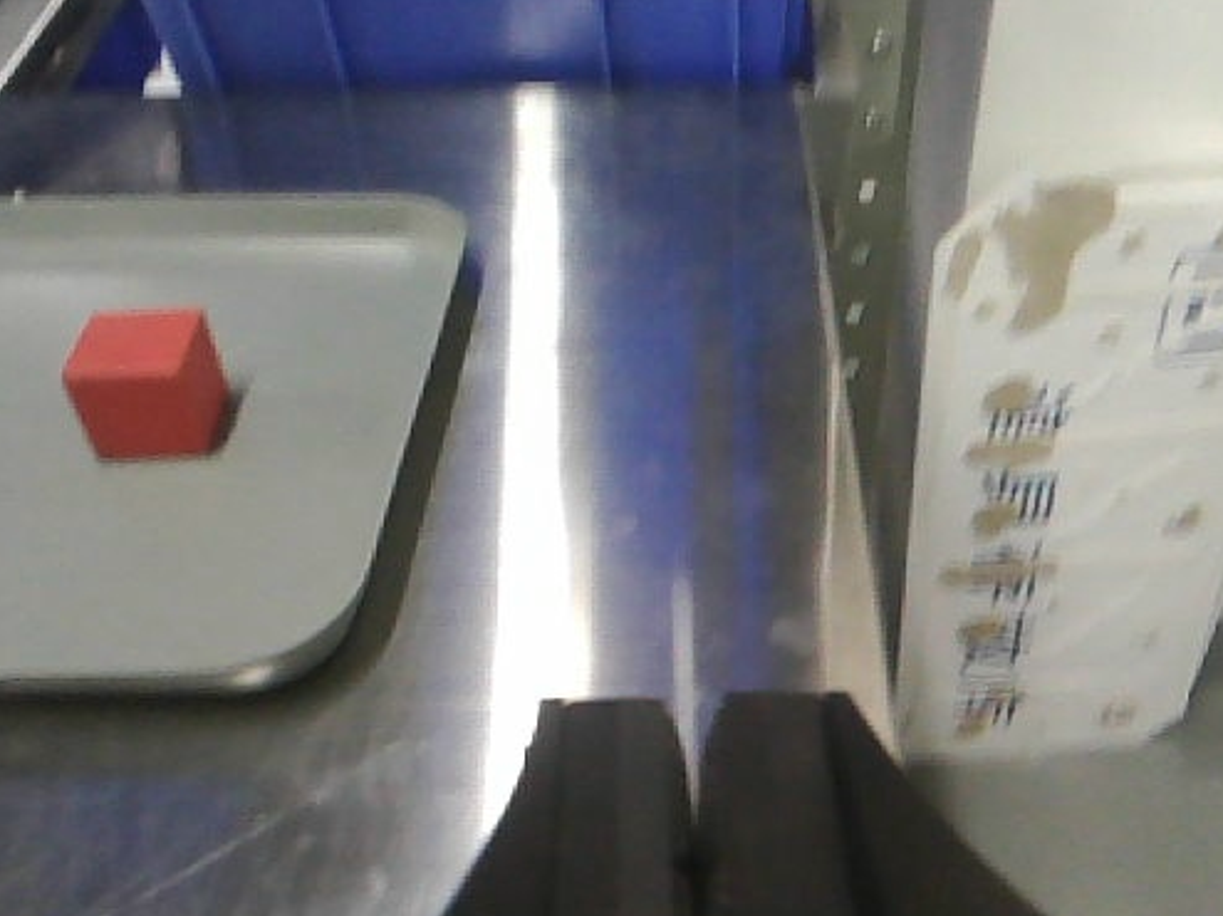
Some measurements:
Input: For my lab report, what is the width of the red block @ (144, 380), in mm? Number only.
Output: 48
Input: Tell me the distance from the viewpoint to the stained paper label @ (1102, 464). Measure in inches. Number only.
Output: 37.7
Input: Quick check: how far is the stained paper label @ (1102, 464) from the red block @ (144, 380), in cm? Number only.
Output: 76.1
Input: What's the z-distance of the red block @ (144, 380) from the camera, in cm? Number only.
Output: 36.9
